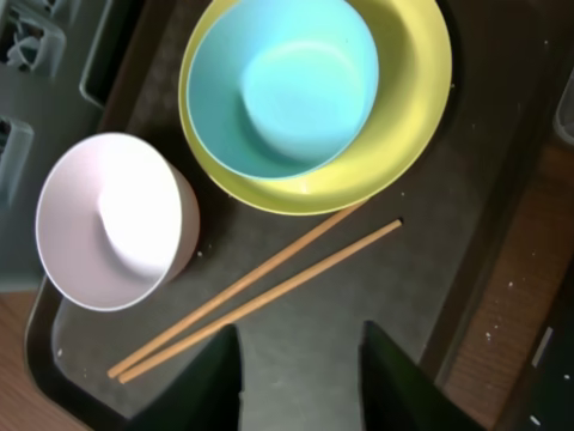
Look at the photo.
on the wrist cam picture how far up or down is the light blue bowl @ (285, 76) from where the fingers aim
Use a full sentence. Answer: In the end effector frame, the vertical misalignment between the approach axis and the light blue bowl is 1.8 inches up.
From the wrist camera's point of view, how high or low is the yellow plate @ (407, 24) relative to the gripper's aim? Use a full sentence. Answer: In end-effector coordinates, the vertical delta from the gripper's pointing axis to the yellow plate is 3.1 inches up.
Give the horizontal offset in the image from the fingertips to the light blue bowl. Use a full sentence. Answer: Measured sideways from the fingers, the position of the light blue bowl is 0.3 inches left.
